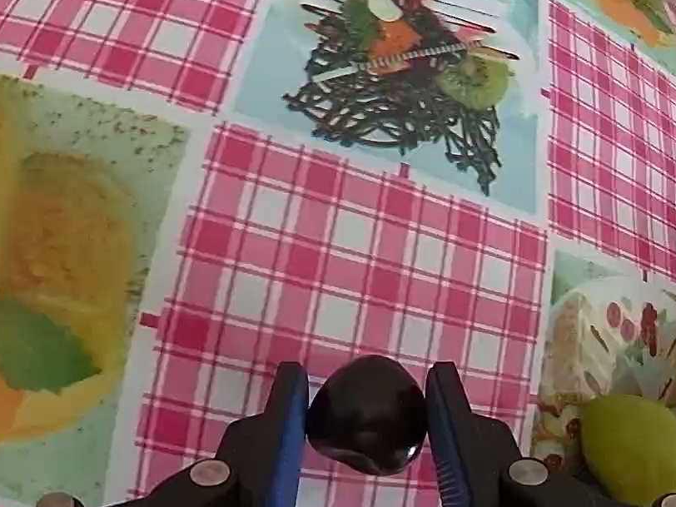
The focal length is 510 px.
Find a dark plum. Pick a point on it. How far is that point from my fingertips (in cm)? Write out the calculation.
Where the fingertips would meet: pixel (360, 380), depth ≈ 13.1 cm
Dark plum: pixel (367, 416), depth ≈ 11.3 cm
Ahead = object depth - fingertip depth = 11.3 - 13.1 = -1.8 cm
Right of the fingertips ≈ 0.2 cm
Down from the fingertips ≈ 0.4 cm
Distance = sqrt(ahead^2 + right^2 + down^2) = sqrt((-1.8)^2 + 0.2^2 + 0.4^2) = 1.9 cm
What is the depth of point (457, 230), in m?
0.170
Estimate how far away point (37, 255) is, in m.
0.119
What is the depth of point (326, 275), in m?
0.149
